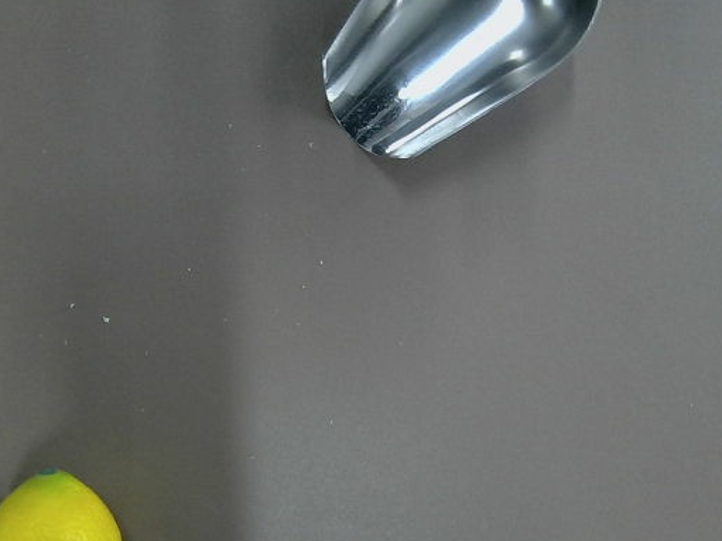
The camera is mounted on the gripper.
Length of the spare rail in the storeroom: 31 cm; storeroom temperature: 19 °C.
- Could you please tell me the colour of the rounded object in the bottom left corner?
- Yellow, with a green tip
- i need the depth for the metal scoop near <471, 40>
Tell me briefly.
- 0.327 m or so.
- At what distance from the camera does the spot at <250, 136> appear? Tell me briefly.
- Roughly 0.349 m from the viewpoint.
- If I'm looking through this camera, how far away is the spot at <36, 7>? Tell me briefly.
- Approximately 0.344 m.
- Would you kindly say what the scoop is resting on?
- The scoop is resting on a plain, flat surface.
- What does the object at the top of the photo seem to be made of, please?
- It seems to be made of shiny metal.
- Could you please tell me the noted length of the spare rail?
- The spare rail's noted length is 31 cm.
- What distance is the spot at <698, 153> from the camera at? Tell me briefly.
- Somewhere near 0.357 m.
